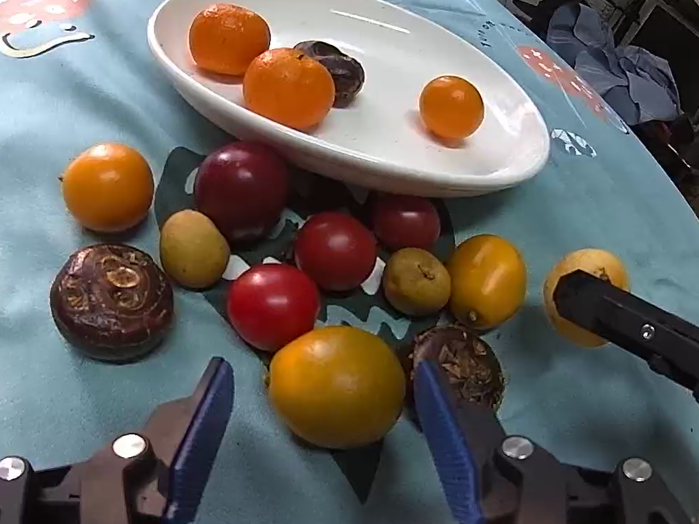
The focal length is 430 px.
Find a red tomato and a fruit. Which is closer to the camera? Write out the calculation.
Red tomato: at (272, 300), depth ~ 13.4 cm
Fruit: at (337, 380), depth ~ 11.4 cm
Depths: 11.4 < 13.4
Answer: fruit
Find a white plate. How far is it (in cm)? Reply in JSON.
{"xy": [376, 144], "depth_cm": 21.7}
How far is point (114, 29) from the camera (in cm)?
24.1
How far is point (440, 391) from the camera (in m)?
0.102
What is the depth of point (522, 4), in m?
1.095
